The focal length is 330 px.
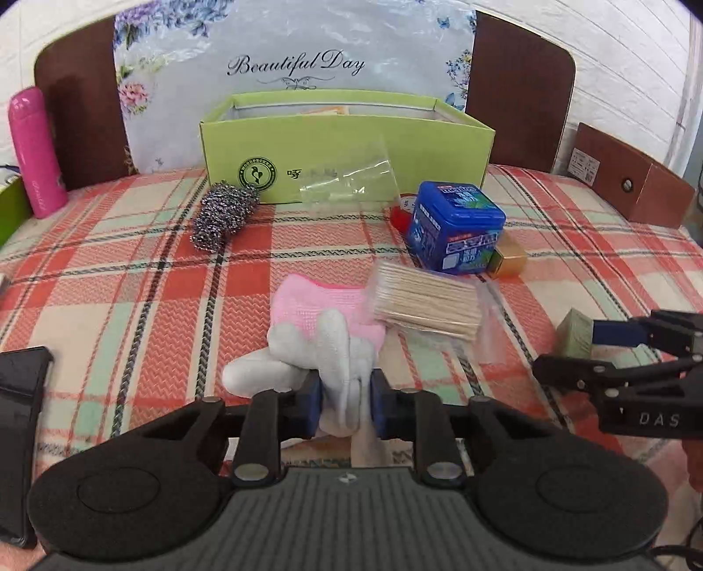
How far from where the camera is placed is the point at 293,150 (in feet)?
0.867

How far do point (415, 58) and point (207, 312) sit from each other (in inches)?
15.68

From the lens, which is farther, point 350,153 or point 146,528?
point 350,153

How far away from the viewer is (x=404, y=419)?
9.6 centimetres

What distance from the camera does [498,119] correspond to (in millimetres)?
410

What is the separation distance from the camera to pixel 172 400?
0.509 ft

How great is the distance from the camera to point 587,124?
0.439m

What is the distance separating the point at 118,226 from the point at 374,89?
1.147ft

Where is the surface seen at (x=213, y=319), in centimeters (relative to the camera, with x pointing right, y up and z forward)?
(-8.7, -1.4, 20.0)

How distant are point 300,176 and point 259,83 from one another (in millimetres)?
182

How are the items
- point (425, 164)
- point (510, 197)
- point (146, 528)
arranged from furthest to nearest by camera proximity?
point (510, 197)
point (425, 164)
point (146, 528)

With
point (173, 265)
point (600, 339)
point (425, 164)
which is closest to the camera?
point (600, 339)

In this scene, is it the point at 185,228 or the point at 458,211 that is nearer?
the point at 458,211

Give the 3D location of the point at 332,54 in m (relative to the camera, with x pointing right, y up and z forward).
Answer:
(-0.019, 0.304, 0.326)

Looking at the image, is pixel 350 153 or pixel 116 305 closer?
pixel 116 305

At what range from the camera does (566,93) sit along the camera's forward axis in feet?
1.242

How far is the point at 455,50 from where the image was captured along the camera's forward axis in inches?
13.13

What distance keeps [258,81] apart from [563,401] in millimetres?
453

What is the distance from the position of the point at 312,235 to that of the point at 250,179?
0.271ft

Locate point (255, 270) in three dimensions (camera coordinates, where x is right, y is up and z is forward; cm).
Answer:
(-6.8, 2.0, 23.5)

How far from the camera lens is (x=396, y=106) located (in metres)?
0.380

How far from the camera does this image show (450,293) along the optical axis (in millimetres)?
198

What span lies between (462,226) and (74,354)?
0.284 meters
